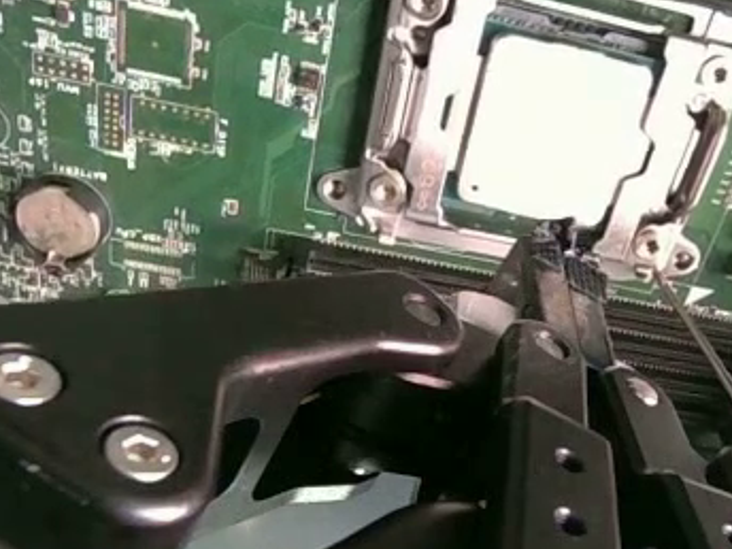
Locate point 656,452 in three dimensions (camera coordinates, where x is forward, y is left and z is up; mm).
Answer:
(103, -37, -23)

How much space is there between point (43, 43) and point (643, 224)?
0.489ft

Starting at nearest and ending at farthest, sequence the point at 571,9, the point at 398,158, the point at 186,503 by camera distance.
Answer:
1. the point at 186,503
2. the point at 571,9
3. the point at 398,158

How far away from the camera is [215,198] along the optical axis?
22.3 cm

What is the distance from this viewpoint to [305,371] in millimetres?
96

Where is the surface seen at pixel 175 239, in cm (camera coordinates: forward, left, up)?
(22.9, 4.9, 0.9)

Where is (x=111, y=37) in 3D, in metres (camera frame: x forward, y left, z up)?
(0.204, 0.057, 0.053)

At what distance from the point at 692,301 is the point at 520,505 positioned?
166 mm

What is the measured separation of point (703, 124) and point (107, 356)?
0.533 feet

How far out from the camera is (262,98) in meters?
0.208

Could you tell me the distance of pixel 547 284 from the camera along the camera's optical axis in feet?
0.455

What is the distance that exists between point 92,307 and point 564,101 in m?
0.135

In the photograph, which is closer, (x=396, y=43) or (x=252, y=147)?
(x=396, y=43)

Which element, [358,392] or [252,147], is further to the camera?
[252,147]

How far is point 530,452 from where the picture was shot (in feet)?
0.290

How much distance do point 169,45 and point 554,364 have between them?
0.132m

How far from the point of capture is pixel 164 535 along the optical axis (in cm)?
7.0

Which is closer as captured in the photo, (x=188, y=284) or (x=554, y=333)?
(x=554, y=333)

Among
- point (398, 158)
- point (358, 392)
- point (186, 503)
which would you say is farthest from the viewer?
point (398, 158)

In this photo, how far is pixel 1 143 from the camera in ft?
0.722

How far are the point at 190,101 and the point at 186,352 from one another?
5.26 inches

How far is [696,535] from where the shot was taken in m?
0.084

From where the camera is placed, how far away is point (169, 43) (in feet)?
0.668
